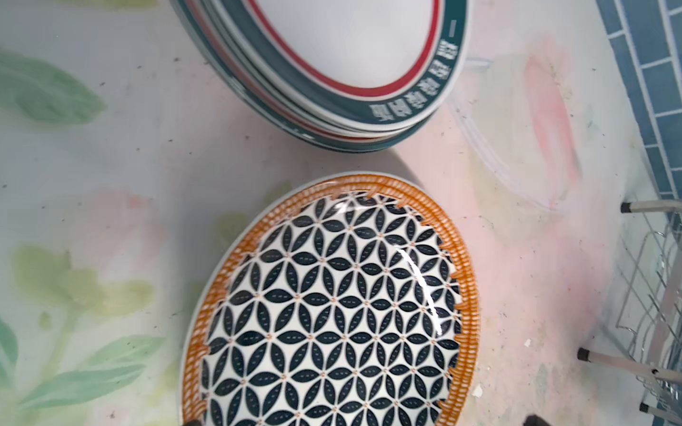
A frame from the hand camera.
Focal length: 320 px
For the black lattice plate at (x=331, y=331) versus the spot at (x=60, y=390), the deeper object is the black lattice plate at (x=331, y=331).
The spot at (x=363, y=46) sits 0.197 m from the camera.
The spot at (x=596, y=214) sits 0.425 m from the camera.
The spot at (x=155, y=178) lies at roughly 0.175 m from the camera.
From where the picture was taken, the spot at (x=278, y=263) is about 0.184 m away.
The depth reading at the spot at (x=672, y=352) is 0.617 m.
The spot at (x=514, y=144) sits 0.329 m from the camera.
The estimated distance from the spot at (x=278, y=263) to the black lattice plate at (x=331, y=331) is 0.059 m.
